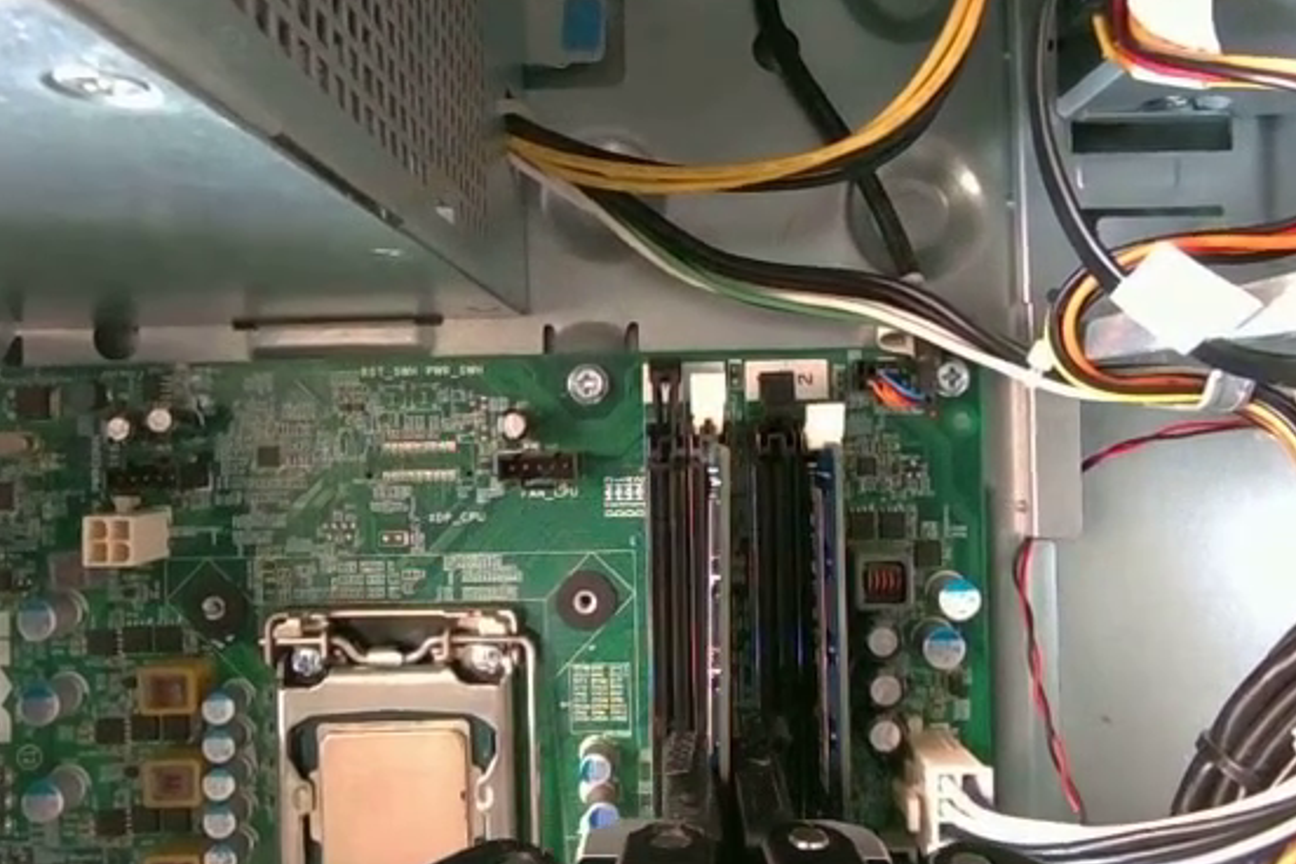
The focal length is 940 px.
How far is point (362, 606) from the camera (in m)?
0.185
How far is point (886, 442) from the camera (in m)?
0.186
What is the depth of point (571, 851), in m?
0.184
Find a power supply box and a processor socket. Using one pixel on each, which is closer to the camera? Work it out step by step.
Power supply box: at (271, 45), depth ~ 7.1 cm
Processor socket: at (397, 797), depth ~ 18.0 cm
Compare the depths: 7.1 < 18.0
Closer to the camera: power supply box
